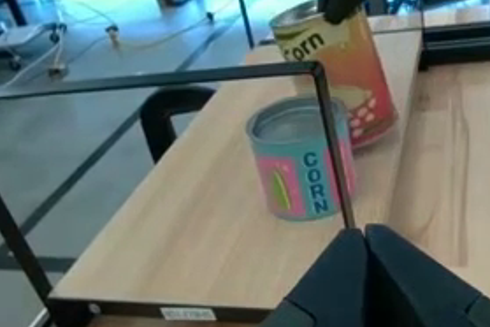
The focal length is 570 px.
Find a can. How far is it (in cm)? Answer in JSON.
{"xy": [311, 39], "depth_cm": 37.9}
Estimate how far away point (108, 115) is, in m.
2.695
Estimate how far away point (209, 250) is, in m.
0.352
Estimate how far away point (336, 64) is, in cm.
38.8
